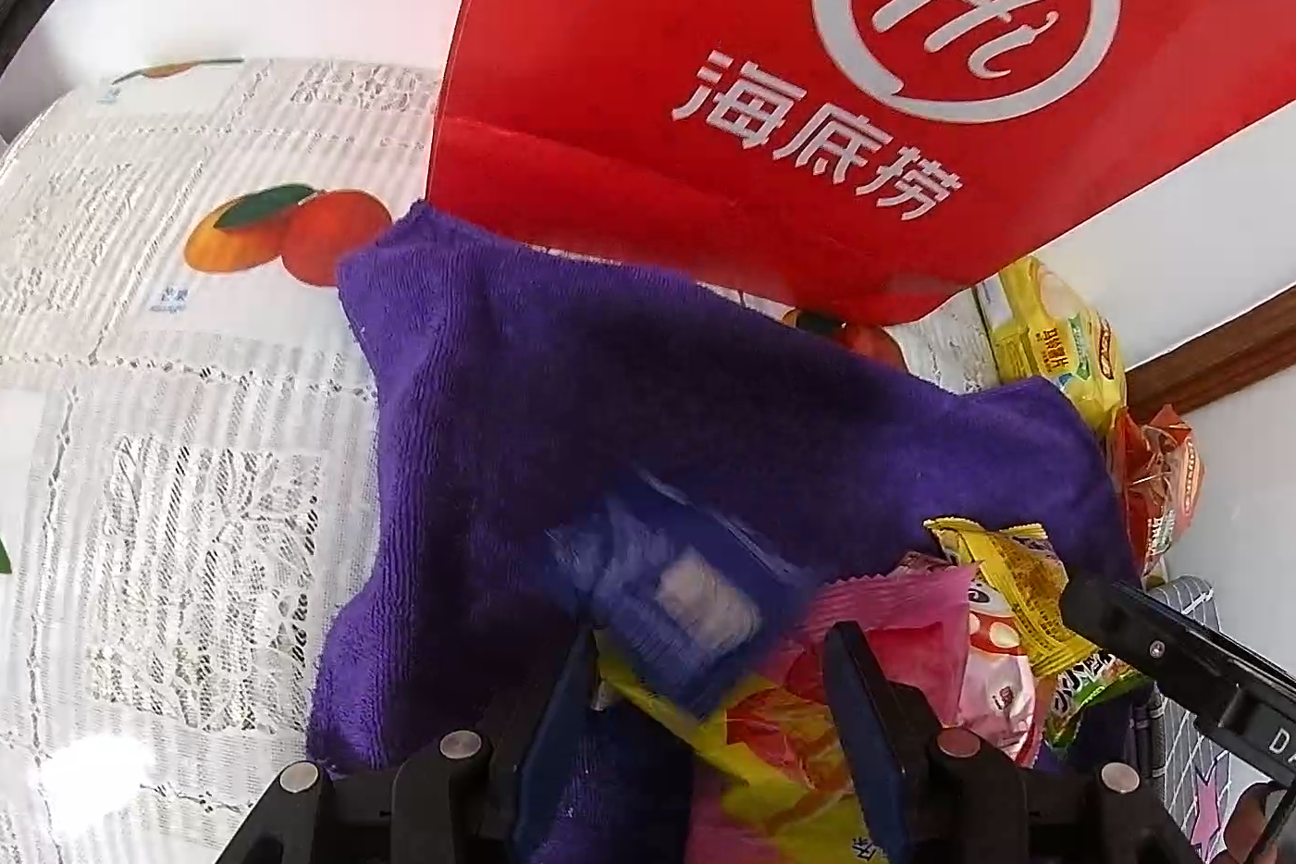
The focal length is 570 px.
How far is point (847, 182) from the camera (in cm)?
16.2
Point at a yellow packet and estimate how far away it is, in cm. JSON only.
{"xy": [1021, 567], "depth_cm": 20.0}
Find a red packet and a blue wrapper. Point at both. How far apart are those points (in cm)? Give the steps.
Red packet: pixel (841, 83), depth: about 12.2 cm
Blue wrapper: pixel (676, 580), depth: about 11.8 cm
Difference in the image plane: about 13.6 cm
Depth difference = 12.2 - 11.8 = 0.4 cm
Total distance = sqrt(difference in the image plane^2 + depth difference^2) = sqrt(13.6^2 + 0.4^2) = 13.6 cm
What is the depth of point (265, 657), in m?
0.109
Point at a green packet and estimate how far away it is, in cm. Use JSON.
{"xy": [1103, 676], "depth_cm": 20.1}
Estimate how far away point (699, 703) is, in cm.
11.1
